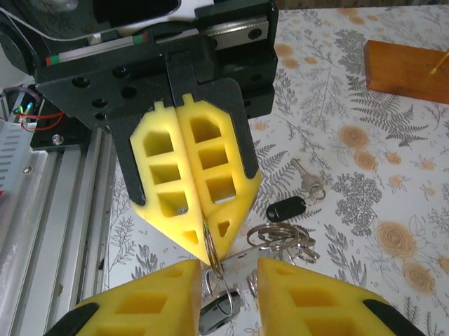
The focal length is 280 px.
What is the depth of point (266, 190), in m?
0.33
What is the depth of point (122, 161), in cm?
10.5
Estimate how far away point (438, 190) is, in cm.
33.6
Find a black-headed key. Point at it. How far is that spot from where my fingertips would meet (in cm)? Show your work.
Where the fingertips would meet: at (230, 271), depth ~ 9.3 cm
Black-headed key: at (287, 207), depth ~ 31.1 cm
Forward = object depth - fingertip depth = 31.1 - 9.3 = 21.8 cm
Right of the fingertips ~ 6.8 cm
Down from the fingertips ~ 1.0 cm
Straight-line distance = sqrt(forward**2 + right**2 + down**2) = sqrt(21.8**2 + 6.8**2 + 1.0**2) = 22.9 cm
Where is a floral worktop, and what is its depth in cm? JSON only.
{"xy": [365, 176], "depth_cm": 34.4}
